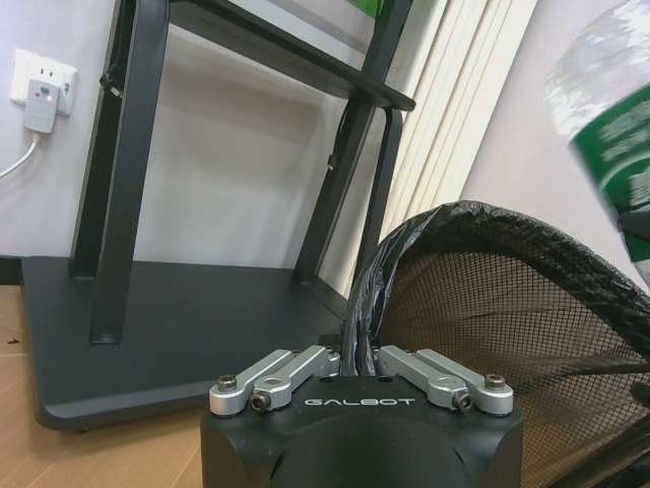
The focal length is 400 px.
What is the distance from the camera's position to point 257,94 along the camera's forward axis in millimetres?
916

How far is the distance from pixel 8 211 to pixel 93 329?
35.8 centimetres

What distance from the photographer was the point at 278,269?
1102mm

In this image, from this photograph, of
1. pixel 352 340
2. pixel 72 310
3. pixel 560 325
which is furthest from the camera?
pixel 72 310

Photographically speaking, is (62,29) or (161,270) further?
(161,270)

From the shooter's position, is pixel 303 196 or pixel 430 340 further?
pixel 303 196

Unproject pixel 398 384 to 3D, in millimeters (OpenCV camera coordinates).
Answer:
(29, 54, 159)

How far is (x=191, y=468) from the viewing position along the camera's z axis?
0.543m

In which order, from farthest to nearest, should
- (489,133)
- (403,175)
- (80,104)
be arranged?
(489,133) > (403,175) > (80,104)

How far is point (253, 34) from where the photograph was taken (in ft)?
1.918

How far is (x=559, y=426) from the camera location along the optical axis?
261 mm

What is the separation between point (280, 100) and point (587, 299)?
84.1 centimetres

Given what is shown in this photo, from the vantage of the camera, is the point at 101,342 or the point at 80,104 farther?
the point at 80,104

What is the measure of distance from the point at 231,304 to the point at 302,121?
492 millimetres

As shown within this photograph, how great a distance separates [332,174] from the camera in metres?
1.000

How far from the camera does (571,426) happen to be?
0.848 ft

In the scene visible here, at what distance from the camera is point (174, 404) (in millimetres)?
548

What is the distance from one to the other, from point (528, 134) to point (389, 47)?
508 mm

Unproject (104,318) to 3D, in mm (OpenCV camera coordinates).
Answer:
(-321, 100, 575)

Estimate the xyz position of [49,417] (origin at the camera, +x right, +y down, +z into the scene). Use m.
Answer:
(-0.317, 0.192, 0.453)

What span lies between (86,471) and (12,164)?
0.553 meters

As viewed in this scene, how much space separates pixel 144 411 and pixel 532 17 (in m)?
1.375

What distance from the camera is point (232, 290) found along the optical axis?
89.6 centimetres
